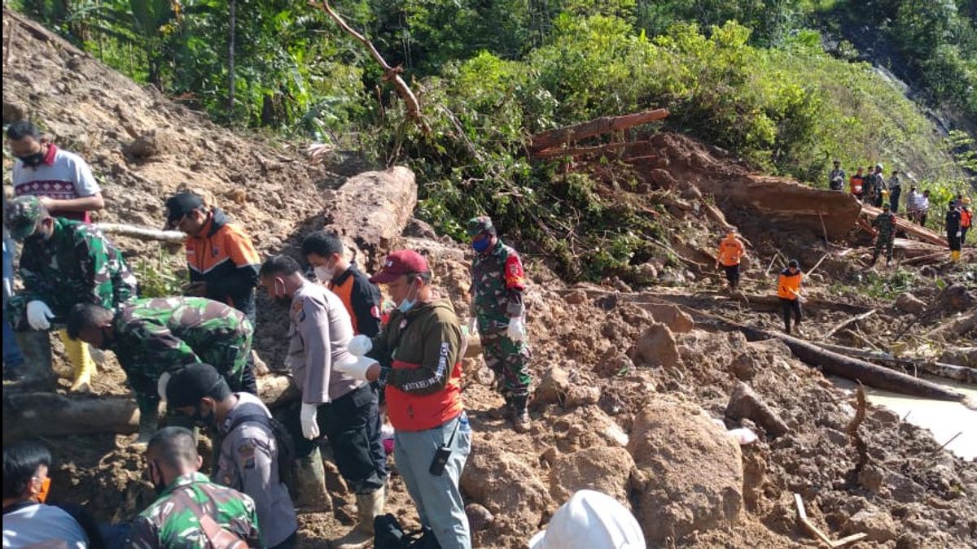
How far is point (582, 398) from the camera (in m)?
6.035
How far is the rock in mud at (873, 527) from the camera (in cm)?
565.6
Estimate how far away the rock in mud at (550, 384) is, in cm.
608.6
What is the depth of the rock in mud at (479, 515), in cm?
481.2
